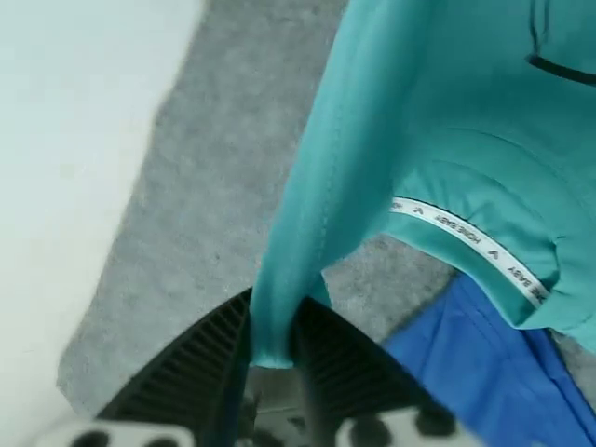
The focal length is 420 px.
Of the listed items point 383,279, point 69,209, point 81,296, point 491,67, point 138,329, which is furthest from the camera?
point 81,296

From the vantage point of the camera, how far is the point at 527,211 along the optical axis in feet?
0.68

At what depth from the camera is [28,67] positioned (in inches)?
11.26

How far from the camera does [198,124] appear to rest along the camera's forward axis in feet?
1.16

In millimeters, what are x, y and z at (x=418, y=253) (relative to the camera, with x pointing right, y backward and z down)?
(73, -254, 17)

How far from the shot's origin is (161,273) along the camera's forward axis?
1.291ft

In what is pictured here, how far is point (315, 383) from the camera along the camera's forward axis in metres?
0.09

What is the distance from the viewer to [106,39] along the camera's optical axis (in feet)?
1.02

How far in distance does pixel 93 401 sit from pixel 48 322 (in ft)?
0.34

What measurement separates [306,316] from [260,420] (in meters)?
0.21

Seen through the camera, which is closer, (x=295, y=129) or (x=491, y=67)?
(x=491, y=67)

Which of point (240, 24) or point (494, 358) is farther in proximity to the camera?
point (240, 24)

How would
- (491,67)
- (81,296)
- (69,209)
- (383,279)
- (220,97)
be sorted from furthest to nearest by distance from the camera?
(81,296), (69,209), (220,97), (383,279), (491,67)

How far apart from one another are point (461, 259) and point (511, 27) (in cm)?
11.9

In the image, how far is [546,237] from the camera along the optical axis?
212 millimetres

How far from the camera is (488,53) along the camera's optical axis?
0.694 ft

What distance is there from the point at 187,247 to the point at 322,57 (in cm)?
19.5

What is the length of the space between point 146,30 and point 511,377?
34.3 cm

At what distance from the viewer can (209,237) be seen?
355 mm

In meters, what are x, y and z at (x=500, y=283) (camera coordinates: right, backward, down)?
(0.108, -0.224, 0.031)

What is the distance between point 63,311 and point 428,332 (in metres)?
0.40

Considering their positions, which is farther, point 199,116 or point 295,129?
point 199,116

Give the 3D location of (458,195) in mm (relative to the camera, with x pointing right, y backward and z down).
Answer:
(85, -223, -16)
